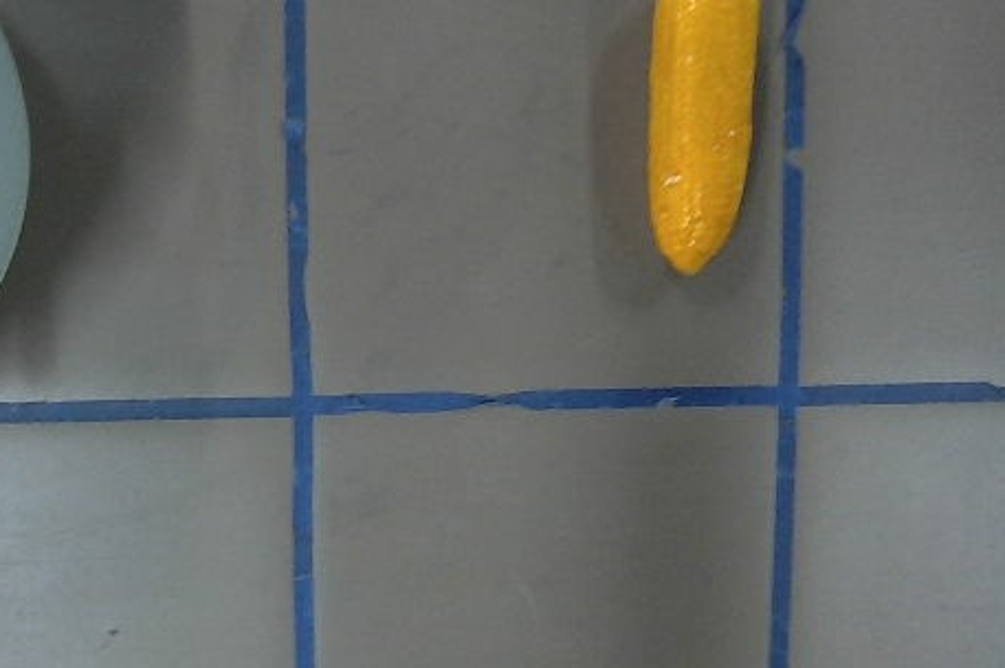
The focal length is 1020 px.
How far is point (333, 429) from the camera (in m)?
0.489
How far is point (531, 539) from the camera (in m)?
0.497
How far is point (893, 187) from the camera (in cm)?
48.7
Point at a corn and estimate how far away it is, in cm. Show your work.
Pixel: (709, 1)
Edge pixels: (652, 112), (751, 118)
Apparent size = √((751 − 652)² + (118 − 112)²) = 99 px
Actual size ≈ 4.2 cm
Depth = focal length × actual size / apparent size = 1020 × 4.2 / 99 = 43.3 cm
